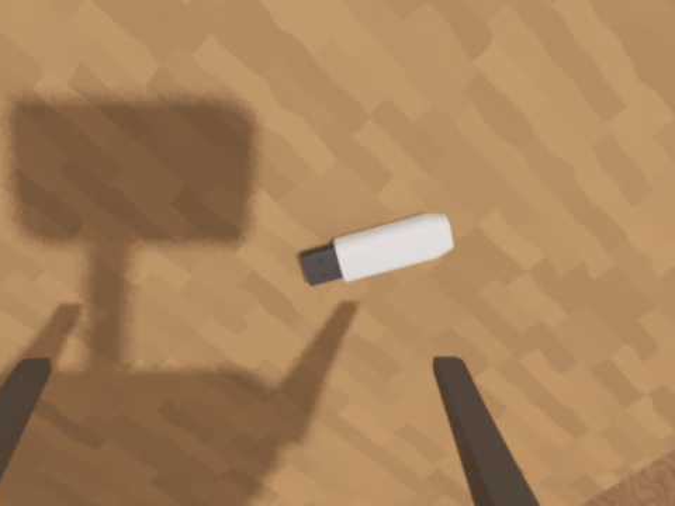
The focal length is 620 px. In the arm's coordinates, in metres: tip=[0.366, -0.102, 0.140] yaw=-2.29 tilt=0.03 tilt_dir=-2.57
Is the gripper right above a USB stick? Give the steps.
USB stick: pixel (378, 249)
Where the gripper would land: (248, 230)
Gap right in the image ≈ 0.044 m
Gap up in the image ≈ -0.003 m
Image right, in the arm's axes = (cos(yaw), sin(yaw)) = (cos(-2.29), sin(-2.29)) = (-0.659, -0.752)
Image up, in the arm's axes = (-sin(yaw), cos(yaw)) = (0.752, -0.659)
Move = gap right × image right + gap up × image up = 0.044 × (-0.659, -0.752) + (-0.003) × (0.752, -0.659) = (-0.031, -0.031) m
New position = tip + move = (0.366, -0.102) + (-0.031, -0.031) = (0.335, -0.133) m
Distance to move = √((-0.031)² + (-0.031)²) = 0.044 m
Lined up (within 0.02 m)? 0.044 ≥ 0.02, so no
